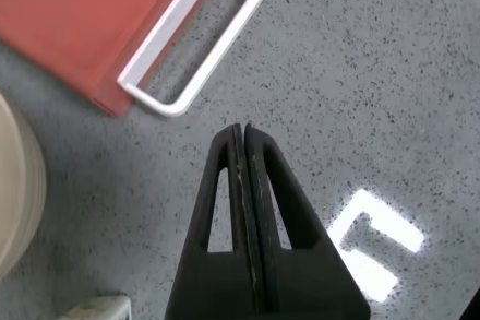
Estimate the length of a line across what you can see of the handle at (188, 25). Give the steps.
Real size ≈ 5.7 cm
Opposite edges: (166, 10), (225, 51)
Size in pixels = √((225 − 166)² + (51 − 10)²) = 72 px
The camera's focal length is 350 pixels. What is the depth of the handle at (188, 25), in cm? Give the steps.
Depth = focal length × real size / size in pixels = 350 × 5.7 / 72 = 27.7 cm
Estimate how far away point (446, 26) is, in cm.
32.7
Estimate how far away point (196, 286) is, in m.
0.071
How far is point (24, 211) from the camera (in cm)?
22.6
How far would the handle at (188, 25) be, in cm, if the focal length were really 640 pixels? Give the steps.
Depth = focal length × real size / size in pixels = 640 × 5.7 / 72 = 50.7 cm
